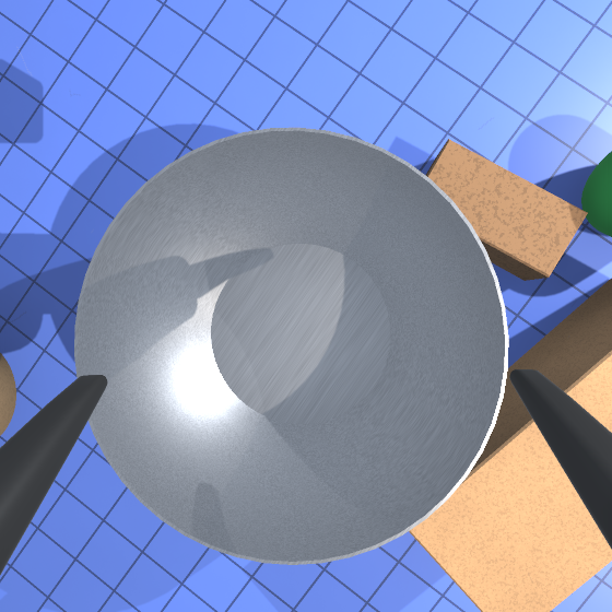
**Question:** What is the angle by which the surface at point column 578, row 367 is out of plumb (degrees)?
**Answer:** 0

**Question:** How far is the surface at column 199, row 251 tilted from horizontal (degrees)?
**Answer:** 53

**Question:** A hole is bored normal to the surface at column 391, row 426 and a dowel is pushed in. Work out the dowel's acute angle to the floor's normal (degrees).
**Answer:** 53

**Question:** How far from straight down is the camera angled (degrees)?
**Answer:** 5

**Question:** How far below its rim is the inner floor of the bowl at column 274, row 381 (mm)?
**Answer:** 60

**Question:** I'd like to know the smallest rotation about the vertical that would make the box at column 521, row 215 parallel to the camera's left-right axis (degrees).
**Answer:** 30

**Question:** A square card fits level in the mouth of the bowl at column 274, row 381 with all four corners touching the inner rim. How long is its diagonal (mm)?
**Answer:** 148

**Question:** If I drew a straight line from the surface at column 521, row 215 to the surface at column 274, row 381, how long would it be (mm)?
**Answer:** 136

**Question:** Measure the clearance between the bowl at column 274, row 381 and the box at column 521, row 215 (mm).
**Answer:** 17

